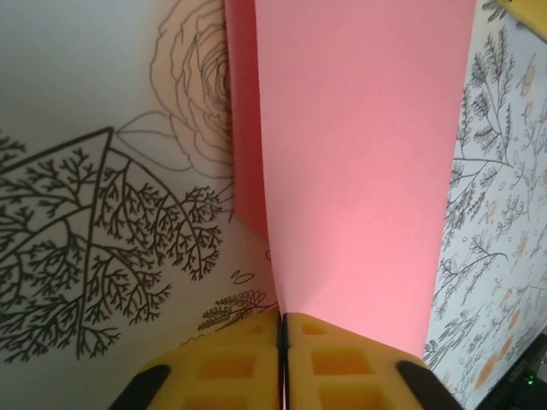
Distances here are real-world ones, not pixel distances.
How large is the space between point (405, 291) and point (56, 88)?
0.143m

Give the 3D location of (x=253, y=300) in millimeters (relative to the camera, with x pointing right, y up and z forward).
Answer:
(-7, -27, 94)

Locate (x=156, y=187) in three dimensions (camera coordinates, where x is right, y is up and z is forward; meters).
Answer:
(-0.024, 0.004, 0.068)

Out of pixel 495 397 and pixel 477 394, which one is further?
pixel 495 397

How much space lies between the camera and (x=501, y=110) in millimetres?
153

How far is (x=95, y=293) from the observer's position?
6.7 centimetres

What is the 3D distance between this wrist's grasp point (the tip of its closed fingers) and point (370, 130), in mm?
63

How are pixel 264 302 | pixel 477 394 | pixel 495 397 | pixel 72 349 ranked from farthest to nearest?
pixel 495 397 > pixel 477 394 > pixel 264 302 > pixel 72 349

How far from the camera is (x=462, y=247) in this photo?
6.98 inches

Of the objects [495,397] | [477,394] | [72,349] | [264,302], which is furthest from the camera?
[495,397]

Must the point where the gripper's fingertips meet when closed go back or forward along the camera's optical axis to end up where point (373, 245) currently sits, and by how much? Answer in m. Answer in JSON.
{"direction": "forward", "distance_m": 0.026}

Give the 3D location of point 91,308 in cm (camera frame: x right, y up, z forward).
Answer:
(-3.8, -2.1, 6.7)

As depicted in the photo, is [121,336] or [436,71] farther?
[436,71]

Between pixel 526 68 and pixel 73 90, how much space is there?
187mm

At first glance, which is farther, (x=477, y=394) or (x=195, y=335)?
(x=477, y=394)

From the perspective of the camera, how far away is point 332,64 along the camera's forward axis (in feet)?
0.276

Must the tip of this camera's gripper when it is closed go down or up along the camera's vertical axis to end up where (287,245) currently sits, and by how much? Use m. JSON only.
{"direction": "up", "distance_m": 0.023}

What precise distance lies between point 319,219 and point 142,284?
51 millimetres

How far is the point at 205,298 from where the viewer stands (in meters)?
0.084

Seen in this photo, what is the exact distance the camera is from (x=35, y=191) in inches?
2.18

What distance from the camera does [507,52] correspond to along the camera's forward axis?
0.140 m

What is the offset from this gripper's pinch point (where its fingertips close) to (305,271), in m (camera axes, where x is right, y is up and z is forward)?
(0.007, 0.014, 0.008)

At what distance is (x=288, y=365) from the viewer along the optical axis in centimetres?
6.3

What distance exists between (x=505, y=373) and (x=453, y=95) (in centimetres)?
39.4

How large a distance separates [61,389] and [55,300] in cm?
2.1

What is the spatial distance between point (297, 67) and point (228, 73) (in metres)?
0.018

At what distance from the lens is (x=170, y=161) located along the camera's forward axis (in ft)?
0.222
